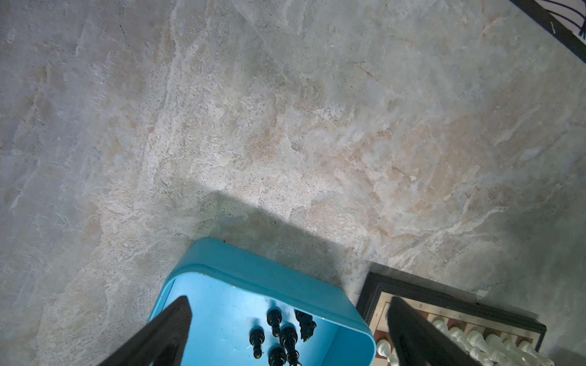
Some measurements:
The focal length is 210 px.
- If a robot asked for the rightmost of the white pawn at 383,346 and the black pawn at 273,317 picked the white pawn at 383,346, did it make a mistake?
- no
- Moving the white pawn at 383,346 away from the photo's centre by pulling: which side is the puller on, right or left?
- right
